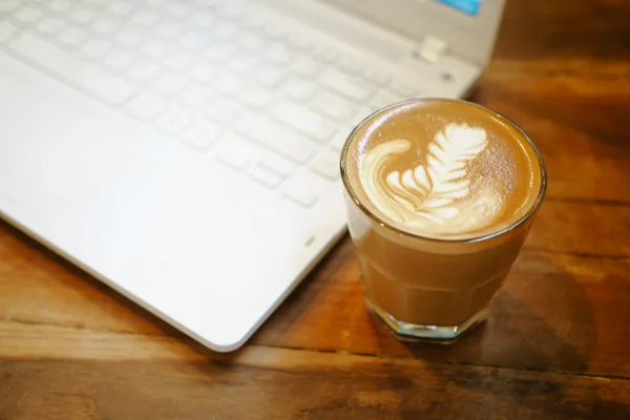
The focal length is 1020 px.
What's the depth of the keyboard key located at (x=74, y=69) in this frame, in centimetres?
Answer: around 58 cm
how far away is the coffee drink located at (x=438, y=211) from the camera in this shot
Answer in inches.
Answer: around 17 in
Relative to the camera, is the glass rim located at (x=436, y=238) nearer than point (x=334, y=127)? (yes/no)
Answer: yes
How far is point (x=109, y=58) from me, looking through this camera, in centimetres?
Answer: around 59 cm
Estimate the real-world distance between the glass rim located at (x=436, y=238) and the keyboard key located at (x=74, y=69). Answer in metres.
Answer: around 0.27 m
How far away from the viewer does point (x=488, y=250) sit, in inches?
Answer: around 17 in
